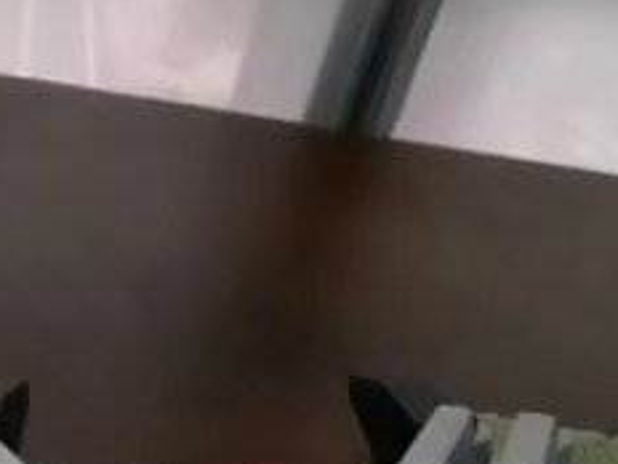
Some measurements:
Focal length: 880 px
Straight-line distance, the surface at <65, 316> to the surface at <344, 62>? Round it.
50 centimeters
Straight-line distance, the surface at <294, 196> to the surface at <166, 108>? Round it.
12 centimeters
Straight-line distance, the surface at <510, 142> to the surface at <153, 49>? Round it.
41 centimeters
